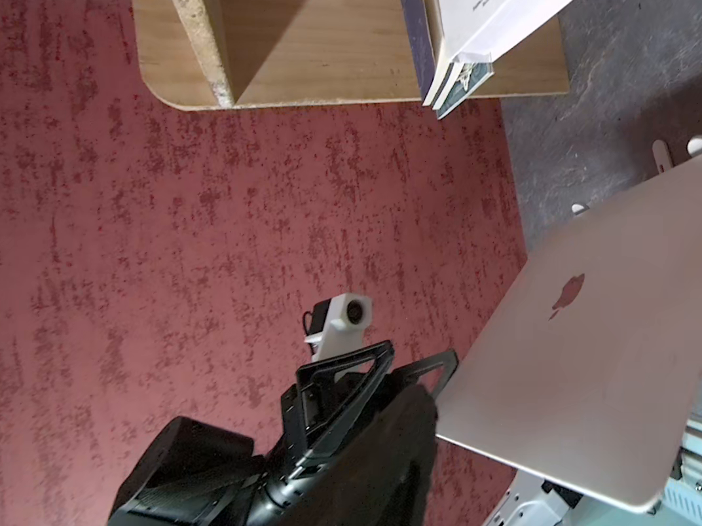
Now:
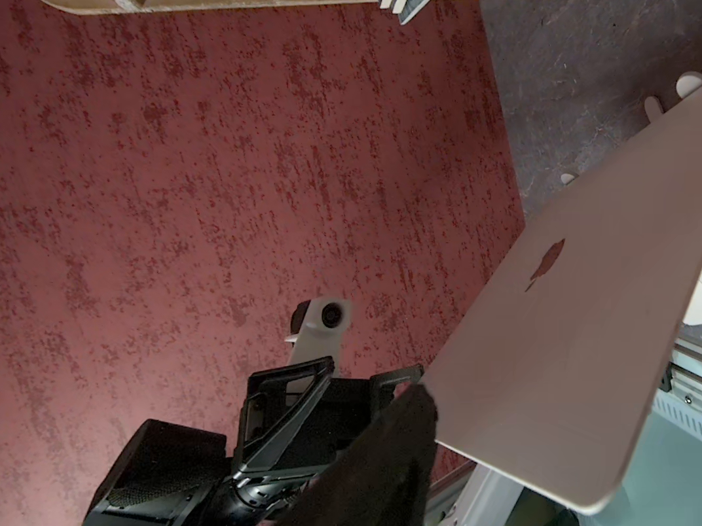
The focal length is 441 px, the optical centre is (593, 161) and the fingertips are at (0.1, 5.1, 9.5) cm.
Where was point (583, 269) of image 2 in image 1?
[606, 303]
